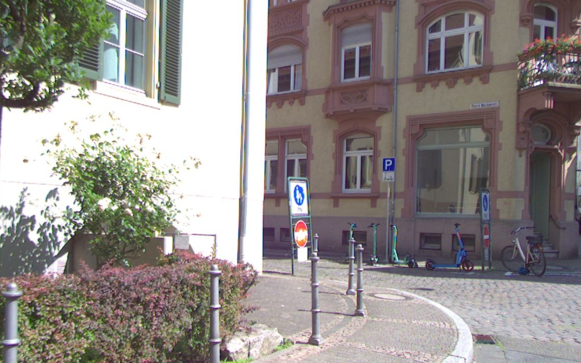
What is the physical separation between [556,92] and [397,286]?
858cm

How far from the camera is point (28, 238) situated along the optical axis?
6.29m

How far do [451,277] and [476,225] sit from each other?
4721mm

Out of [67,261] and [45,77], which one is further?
[67,261]

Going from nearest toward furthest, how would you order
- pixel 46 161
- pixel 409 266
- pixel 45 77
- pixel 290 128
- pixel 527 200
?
pixel 45 77 → pixel 46 161 → pixel 409 266 → pixel 527 200 → pixel 290 128

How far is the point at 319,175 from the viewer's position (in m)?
19.5

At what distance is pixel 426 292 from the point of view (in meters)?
10.0

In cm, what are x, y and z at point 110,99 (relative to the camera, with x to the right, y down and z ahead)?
(-262, -114, 749)

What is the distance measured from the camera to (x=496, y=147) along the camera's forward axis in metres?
16.6

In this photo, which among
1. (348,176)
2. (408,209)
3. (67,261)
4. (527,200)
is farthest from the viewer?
(348,176)

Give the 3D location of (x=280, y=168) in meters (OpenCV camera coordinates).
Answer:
(-0.43, -0.46, 20.43)

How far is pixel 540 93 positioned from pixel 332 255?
7.55m

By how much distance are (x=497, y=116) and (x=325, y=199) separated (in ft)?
20.2

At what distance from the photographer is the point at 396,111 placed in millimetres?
18144

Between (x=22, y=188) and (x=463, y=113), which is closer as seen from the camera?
(x=22, y=188)

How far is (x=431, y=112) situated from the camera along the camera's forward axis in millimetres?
17616

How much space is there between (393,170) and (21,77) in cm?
1362

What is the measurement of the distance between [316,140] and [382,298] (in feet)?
38.8

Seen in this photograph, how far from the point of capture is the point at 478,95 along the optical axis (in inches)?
667

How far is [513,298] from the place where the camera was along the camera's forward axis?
945cm

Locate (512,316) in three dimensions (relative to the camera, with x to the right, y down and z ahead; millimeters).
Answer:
(3223, 1908, 7869)

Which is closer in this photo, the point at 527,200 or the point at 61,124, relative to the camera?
the point at 61,124

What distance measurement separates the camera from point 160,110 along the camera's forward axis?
330 inches
